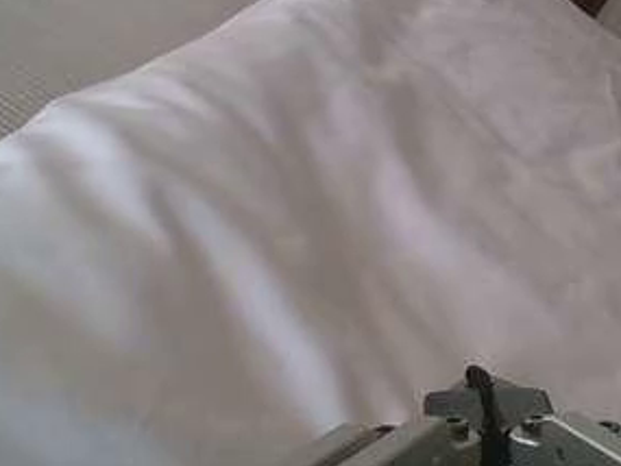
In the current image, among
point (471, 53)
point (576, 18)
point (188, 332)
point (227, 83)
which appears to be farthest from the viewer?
point (576, 18)

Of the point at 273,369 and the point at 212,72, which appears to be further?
the point at 212,72

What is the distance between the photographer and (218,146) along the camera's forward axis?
0.372m

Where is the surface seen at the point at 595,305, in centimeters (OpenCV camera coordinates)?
(13.8, 3.6, 40.4)

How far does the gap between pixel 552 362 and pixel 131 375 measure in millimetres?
190

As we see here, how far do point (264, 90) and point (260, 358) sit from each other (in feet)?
0.687

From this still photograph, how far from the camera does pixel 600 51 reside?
1.088m

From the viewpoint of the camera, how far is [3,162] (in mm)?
326

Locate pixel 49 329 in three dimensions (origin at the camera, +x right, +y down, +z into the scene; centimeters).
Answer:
(-6.8, 2.5, 23.9)

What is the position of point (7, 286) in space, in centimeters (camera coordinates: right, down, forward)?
(-8.1, 1.4, 24.7)

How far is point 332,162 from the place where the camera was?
1.395 feet

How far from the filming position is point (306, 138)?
0.430m

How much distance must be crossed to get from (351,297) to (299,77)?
0.191m

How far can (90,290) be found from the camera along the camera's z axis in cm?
25.9

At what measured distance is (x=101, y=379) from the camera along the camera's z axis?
23.1 cm

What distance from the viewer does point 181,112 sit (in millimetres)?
388

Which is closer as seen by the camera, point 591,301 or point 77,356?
point 77,356

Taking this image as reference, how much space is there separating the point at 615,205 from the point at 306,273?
0.327 metres

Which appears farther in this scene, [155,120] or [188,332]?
[155,120]

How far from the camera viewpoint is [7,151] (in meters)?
0.338

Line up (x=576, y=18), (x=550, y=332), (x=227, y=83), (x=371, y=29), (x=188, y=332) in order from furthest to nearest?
(x=576, y=18) > (x=371, y=29) > (x=227, y=83) > (x=550, y=332) > (x=188, y=332)

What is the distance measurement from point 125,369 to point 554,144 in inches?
18.35

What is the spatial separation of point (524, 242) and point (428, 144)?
0.090 meters
